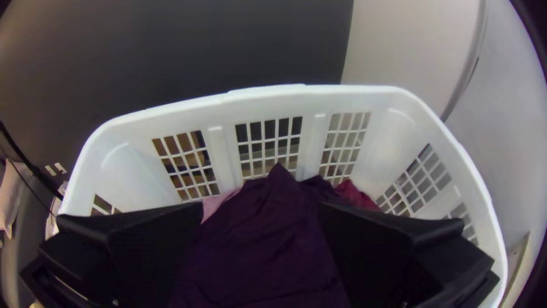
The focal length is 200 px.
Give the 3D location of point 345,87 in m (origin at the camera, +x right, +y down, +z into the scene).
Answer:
(0.123, -0.101, 0.251)

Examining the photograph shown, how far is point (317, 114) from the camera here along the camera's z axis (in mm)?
271

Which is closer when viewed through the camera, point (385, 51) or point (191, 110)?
point (191, 110)

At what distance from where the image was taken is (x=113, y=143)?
0.755 ft

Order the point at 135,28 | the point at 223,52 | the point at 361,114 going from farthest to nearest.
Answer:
the point at 223,52, the point at 135,28, the point at 361,114

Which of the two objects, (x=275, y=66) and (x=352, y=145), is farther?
(x=275, y=66)

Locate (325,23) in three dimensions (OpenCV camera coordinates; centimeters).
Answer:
(26.5, -54.2, 62.9)

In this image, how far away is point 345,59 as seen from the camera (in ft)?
2.553

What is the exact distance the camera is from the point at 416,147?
0.262m

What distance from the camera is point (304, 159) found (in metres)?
0.339

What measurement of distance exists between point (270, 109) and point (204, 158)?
0.437 ft

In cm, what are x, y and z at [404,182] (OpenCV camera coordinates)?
(27.6, 4.8, 29.9)

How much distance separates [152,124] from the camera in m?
0.231

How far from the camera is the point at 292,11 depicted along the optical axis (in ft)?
1.865

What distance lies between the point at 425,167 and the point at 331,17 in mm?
690

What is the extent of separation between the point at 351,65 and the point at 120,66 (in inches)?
37.33

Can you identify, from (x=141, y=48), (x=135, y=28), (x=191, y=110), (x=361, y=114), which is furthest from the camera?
(x=141, y=48)

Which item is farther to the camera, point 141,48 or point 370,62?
point 370,62

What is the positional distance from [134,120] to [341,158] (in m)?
0.362

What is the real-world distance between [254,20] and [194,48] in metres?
0.230

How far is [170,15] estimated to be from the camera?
0.455m

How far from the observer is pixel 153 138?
0.815 feet

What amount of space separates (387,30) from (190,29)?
0.676m
